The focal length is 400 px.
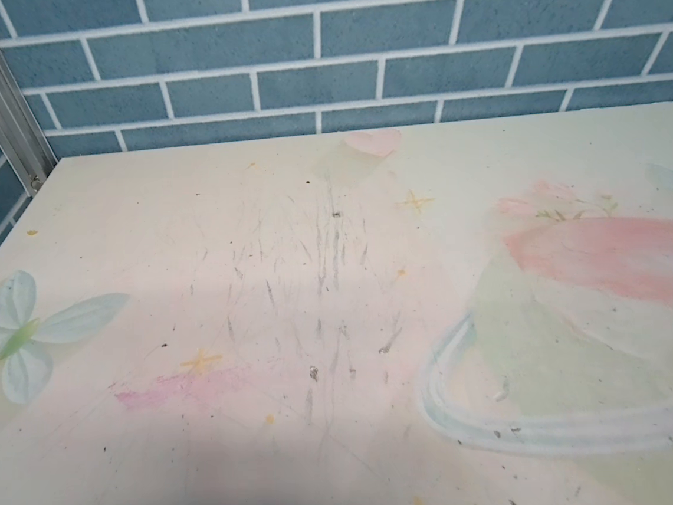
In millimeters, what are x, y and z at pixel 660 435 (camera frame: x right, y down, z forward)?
(147, 80, 198)

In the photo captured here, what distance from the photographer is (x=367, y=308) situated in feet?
0.815

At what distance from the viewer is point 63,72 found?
383mm

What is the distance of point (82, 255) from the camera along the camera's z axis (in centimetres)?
28.5

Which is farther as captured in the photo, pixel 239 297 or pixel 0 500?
pixel 239 297

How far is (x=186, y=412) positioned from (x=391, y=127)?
318 mm

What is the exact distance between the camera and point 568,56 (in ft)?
1.440

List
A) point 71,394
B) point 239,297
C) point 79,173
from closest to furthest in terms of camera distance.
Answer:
point 71,394 < point 239,297 < point 79,173

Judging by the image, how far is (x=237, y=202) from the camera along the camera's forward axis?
331 millimetres

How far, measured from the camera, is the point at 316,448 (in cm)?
18.5

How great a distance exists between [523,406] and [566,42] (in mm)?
357

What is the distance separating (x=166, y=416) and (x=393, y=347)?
0.428ft

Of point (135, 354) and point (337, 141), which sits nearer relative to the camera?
point (135, 354)

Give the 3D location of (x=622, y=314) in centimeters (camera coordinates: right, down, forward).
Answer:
(16.0, 3.5, 24.9)

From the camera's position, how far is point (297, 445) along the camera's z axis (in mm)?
185

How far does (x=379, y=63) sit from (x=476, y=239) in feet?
0.697

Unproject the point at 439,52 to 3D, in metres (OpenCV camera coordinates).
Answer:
(0.094, -0.175, 0.421)

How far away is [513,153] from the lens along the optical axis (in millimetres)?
376

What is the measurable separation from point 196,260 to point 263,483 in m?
0.160

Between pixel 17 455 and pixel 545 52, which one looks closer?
pixel 17 455

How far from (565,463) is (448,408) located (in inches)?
2.03

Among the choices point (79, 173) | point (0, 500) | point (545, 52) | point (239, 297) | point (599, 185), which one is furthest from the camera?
point (545, 52)

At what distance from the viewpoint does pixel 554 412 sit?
20.3 centimetres
